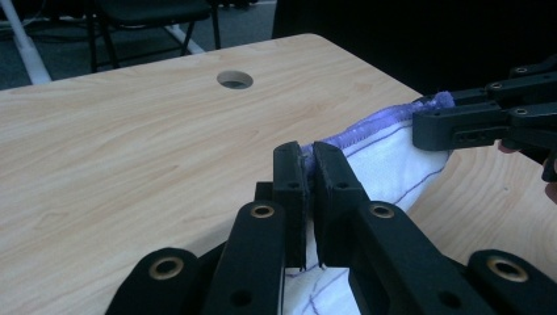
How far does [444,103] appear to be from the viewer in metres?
0.16

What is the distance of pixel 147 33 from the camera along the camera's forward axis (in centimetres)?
169.2

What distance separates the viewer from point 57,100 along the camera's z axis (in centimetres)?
30.7

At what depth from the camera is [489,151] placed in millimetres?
377

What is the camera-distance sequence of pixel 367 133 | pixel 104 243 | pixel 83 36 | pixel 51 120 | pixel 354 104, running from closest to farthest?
pixel 367 133
pixel 104 243
pixel 51 120
pixel 354 104
pixel 83 36

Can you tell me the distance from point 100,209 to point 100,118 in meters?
0.12

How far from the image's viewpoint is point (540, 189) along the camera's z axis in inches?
13.30

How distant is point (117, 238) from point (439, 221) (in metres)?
0.28

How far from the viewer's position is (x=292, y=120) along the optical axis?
1.152 ft

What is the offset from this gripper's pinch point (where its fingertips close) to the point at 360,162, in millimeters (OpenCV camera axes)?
(27, 0, 18)

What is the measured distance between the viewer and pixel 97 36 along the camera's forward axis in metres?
1.55

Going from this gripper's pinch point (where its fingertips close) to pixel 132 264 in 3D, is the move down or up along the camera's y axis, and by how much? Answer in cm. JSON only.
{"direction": "down", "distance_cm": 7.4}

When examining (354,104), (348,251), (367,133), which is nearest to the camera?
(348,251)

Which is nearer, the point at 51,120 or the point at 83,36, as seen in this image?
the point at 51,120

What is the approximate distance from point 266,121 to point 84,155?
18.7 cm

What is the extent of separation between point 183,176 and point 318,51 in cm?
35.7

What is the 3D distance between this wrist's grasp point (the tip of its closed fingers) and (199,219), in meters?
0.15

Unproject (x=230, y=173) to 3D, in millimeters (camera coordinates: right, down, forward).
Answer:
(-46, 15, 274)

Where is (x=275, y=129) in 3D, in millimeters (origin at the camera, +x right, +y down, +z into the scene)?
(-4, -33, 333)

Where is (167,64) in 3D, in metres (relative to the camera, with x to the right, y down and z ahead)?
(-0.154, -0.129, 0.395)

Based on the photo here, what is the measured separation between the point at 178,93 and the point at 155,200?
16.1 centimetres

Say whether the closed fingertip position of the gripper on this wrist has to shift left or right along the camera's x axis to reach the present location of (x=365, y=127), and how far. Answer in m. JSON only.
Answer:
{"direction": "right", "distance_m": 0.032}

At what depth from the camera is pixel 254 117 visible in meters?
0.34

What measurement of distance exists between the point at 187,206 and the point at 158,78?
20.9cm

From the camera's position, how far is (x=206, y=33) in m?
1.82

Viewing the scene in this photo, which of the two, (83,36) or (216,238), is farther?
(83,36)

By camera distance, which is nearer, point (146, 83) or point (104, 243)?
point (104, 243)
